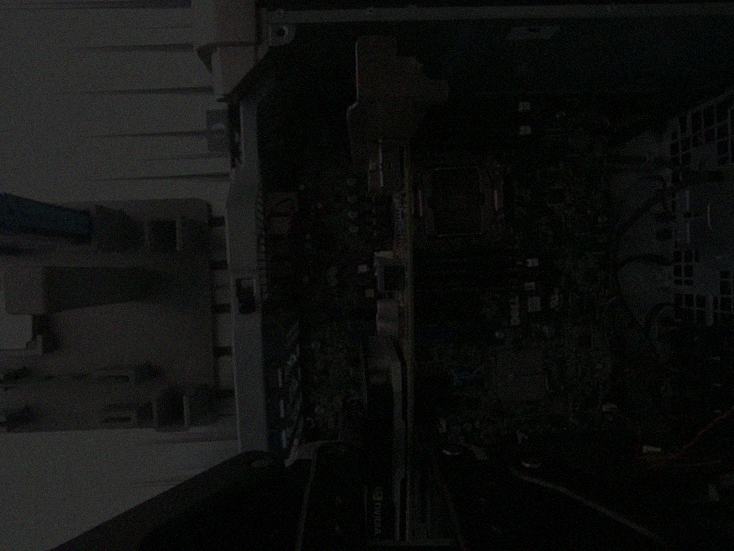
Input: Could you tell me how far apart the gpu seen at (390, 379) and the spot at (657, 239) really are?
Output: 40.2cm.
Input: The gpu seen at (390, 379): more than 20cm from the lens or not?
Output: No.
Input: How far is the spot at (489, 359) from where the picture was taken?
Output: 40.5cm.
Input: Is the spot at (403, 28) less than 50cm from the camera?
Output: Yes.
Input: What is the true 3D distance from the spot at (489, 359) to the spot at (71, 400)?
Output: 38.0cm.
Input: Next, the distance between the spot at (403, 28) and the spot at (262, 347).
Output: 20.1cm.
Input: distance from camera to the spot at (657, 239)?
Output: 42.6cm.
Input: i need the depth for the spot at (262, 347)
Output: 25.0cm.
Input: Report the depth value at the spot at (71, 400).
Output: 40.6cm.
